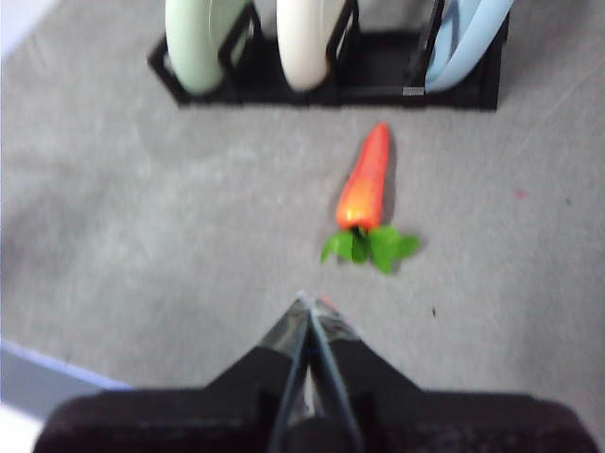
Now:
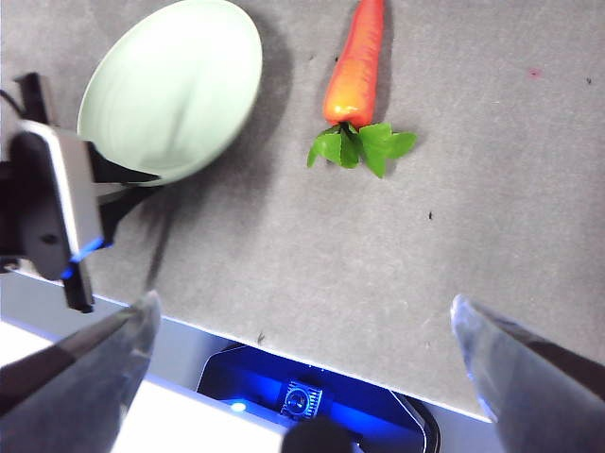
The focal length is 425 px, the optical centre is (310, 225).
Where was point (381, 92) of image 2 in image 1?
[387, 204]
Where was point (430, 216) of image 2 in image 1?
[433, 313]
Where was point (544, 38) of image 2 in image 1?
[526, 167]
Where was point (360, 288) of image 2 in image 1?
hidden
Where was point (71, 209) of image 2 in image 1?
moved
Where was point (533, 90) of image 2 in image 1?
[519, 207]
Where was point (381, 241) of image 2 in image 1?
[387, 335]
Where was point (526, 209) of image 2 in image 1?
[522, 310]
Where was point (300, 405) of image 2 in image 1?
out of view
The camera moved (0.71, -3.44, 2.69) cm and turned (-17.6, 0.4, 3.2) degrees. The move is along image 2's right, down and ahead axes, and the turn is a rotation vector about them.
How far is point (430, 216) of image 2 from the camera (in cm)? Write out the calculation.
Match in image 1: (433, 313)
Lens distortion: small
Without the rotation = (433, 313) rotated by (17.6, -0.4, -3.2) degrees = (429, 174)
Disparity in y = 174 - 216 = -42 px
Pixels from centre = 174 - 225 = -51 px
Depth = (focal length × move down - pixels from centre × move ahead) / disparity = (425 × (-3.44) - (-51) × 2.69) / (-42) = (-1462 - (-137.19)) / (-42) = -1324.81 / (-42) = 31.5 cm
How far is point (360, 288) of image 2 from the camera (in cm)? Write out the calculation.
Match in image 1: hidden, so can't triangulate
Estimated depth ≈ 32.3 cm
